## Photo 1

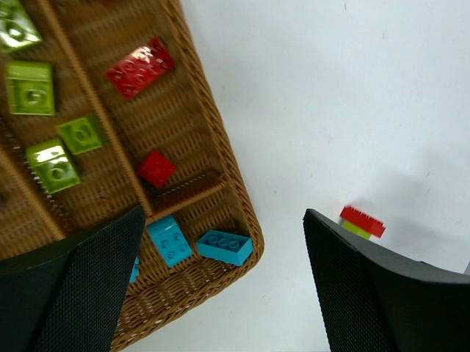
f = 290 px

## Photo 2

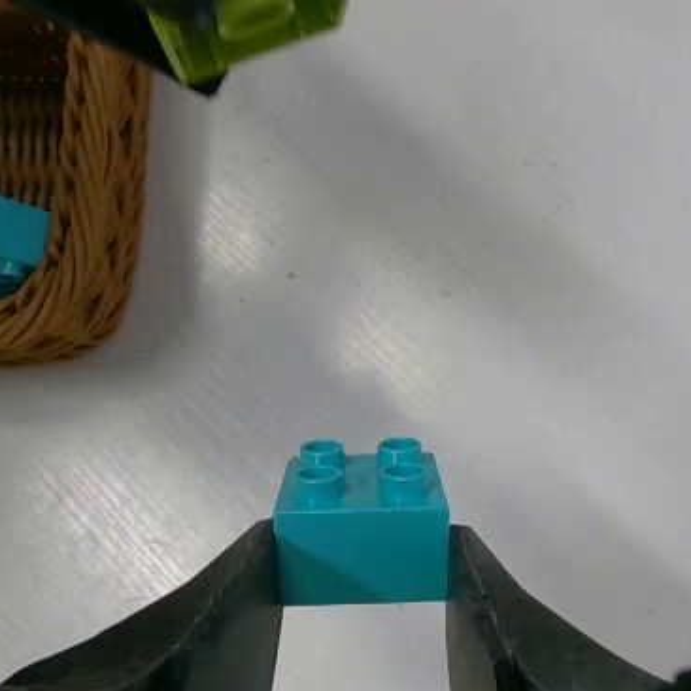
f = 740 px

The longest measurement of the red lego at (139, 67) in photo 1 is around 2.5 inches.
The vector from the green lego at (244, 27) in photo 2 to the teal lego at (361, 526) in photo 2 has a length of 3.5 inches.
